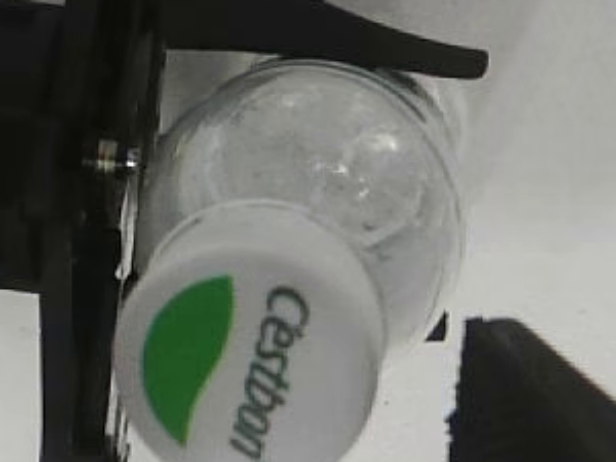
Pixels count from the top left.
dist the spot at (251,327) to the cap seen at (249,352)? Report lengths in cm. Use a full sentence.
In the real scene, the spot at (251,327) and the cap seen at (249,352) are separated by 0.3 centimeters, point to point.
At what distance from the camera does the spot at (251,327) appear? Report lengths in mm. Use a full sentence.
The range from the camera to the spot at (251,327) is 111 millimeters.
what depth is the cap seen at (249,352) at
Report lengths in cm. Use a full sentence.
Relative to the camera, the cap seen at (249,352) sits at a depth of 11.2 centimeters.
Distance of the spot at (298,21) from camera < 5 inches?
No
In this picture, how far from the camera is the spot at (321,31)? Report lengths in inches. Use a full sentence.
The estimated depth of the spot at (321,31) from the camera is 8.1 inches.
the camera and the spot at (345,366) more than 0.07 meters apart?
Yes
